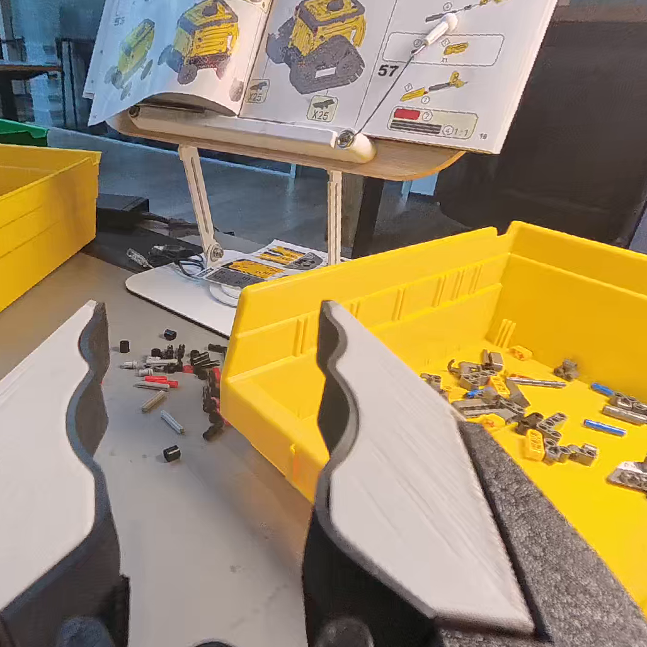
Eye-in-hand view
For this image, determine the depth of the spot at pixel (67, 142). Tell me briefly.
The spot at pixel (67, 142) has a depth from the camera of 430.0 cm.

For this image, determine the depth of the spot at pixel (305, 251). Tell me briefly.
The spot at pixel (305, 251) has a depth from the camera of 65.1 cm.

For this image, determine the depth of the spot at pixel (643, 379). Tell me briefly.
The spot at pixel (643, 379) has a depth from the camera of 41.7 cm.

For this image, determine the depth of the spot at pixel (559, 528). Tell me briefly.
The spot at pixel (559, 528) has a depth from the camera of 8.0 cm.

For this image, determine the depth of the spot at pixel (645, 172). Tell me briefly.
The spot at pixel (645, 172) has a depth from the camera of 196.9 cm.

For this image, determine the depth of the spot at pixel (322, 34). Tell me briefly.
The spot at pixel (322, 34) has a depth from the camera of 37.9 cm.

